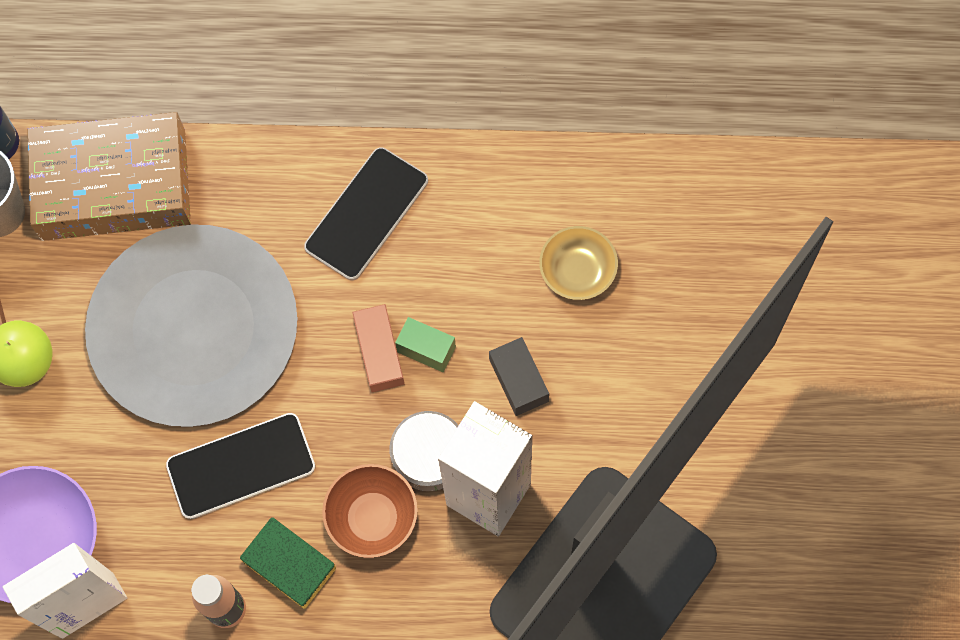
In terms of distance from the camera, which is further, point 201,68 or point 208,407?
point 201,68

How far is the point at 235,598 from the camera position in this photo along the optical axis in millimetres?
1799

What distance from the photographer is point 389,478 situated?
6.195 feet

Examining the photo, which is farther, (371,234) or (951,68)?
(951,68)

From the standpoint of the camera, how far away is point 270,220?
6.599 ft

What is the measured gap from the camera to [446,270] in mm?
1987

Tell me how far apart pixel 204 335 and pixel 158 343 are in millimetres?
53

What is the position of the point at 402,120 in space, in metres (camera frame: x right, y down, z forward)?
(-0.134, -0.345, 2.963)

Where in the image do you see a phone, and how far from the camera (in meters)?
(240, 466), 1.911 meters

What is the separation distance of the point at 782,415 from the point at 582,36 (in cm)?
124.9

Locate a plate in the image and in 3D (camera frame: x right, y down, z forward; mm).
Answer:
[191, 325], at (-331, 6, 1968)

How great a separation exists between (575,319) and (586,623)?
348mm

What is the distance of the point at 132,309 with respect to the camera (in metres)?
1.974

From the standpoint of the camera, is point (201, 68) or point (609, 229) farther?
point (201, 68)

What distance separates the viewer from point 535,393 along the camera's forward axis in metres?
1.903

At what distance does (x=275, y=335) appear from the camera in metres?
1.954

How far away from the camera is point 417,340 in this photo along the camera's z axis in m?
1.922

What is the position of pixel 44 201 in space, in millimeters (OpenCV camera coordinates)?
(-500, -136, 1968)

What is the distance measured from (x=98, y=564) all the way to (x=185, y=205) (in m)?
0.434
